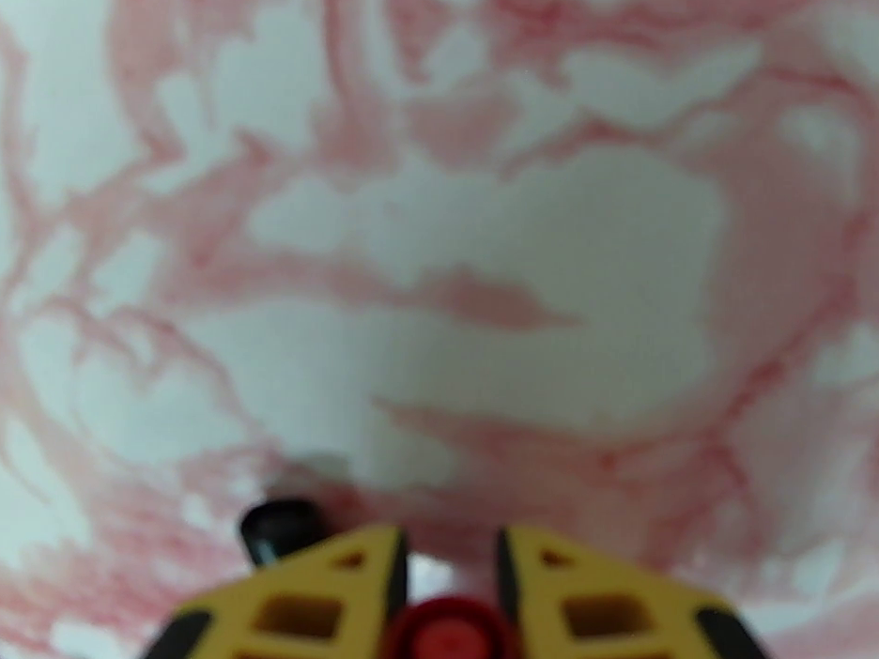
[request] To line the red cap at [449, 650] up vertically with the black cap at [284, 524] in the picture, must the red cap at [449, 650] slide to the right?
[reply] No.
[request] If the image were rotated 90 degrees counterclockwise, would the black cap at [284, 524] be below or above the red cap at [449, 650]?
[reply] Below.
